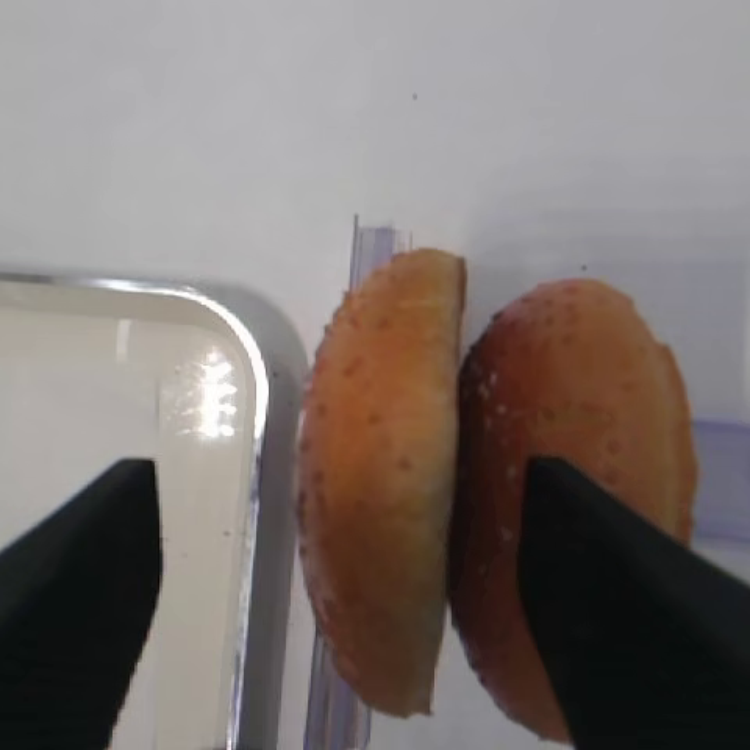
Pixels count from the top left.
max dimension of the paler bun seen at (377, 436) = 0.08 m
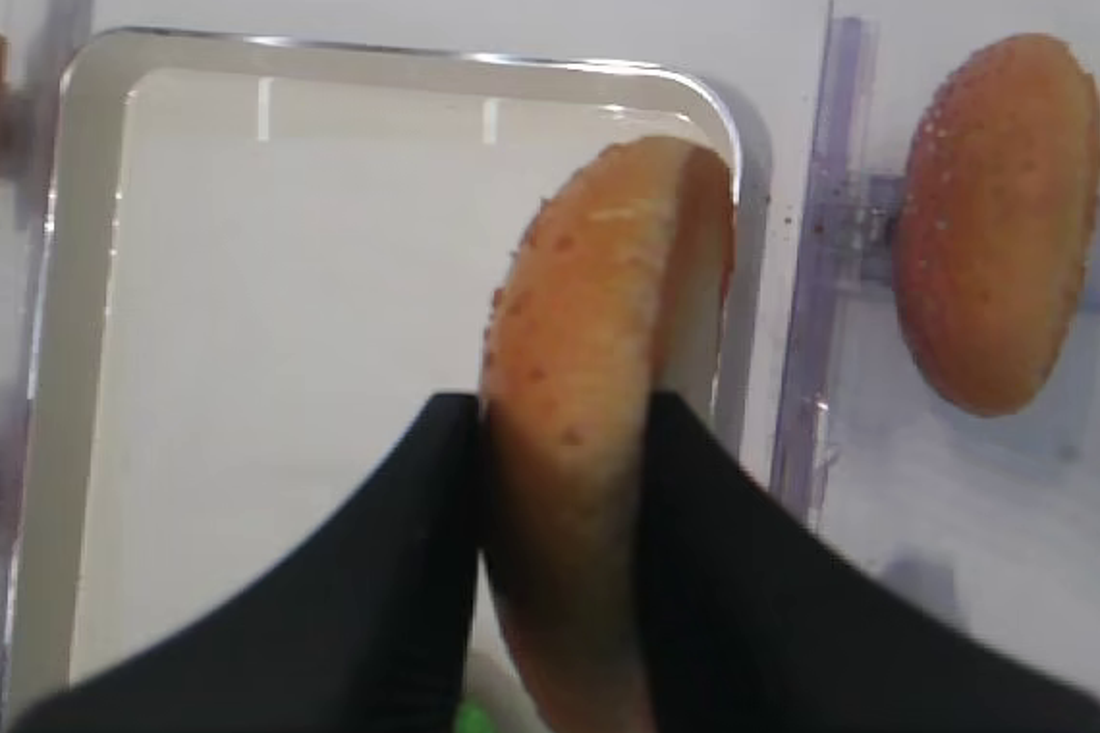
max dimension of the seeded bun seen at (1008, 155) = 0.09 m
